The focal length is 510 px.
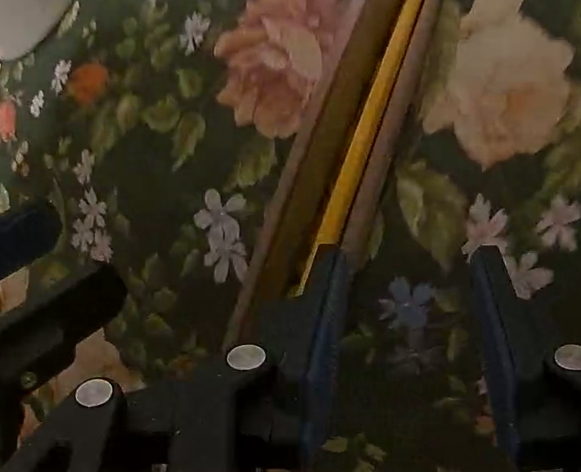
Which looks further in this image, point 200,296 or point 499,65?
point 200,296

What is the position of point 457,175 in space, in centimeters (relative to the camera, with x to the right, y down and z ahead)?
(4.4, -1.6, 12.8)

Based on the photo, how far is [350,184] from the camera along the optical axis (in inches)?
5.41

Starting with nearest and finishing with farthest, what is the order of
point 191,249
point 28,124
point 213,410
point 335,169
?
point 213,410
point 335,169
point 191,249
point 28,124

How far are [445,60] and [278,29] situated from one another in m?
0.057

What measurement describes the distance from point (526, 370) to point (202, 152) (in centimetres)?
12.2

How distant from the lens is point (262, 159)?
15.4 centimetres

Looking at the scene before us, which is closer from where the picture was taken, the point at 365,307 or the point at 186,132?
the point at 365,307

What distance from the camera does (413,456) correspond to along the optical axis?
13.0 cm

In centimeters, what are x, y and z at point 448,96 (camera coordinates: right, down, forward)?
(4.3, -3.8, 12.9)

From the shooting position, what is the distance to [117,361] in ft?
0.580

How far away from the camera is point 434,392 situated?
129 mm

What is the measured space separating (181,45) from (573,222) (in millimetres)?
143

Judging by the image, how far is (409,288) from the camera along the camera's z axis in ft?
0.436

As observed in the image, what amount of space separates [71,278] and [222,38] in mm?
94

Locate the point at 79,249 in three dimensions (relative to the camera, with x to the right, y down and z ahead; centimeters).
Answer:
(-8.3, 0.8, 18.7)

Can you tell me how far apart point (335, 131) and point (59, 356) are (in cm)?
9.8

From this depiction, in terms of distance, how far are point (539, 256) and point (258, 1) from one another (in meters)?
0.121

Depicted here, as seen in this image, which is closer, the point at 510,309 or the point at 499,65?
the point at 510,309

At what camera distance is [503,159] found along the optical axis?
0.122m

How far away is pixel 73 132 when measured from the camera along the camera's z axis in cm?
19.4

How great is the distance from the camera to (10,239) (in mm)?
145

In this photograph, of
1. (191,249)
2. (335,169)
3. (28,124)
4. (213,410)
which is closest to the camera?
(213,410)
